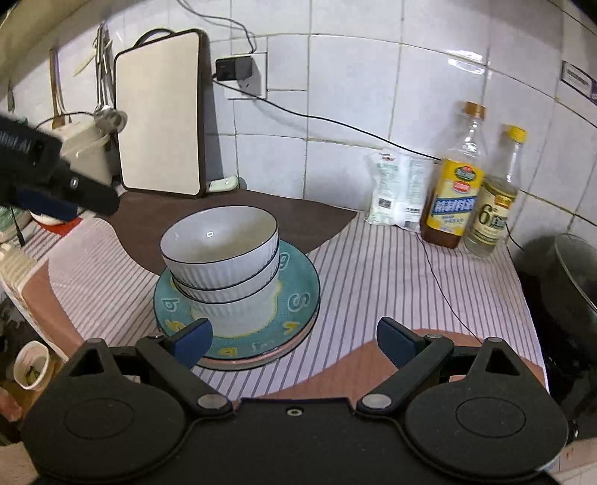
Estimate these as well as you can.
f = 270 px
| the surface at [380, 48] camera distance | 348 millimeters |
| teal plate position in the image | [299, 294] |
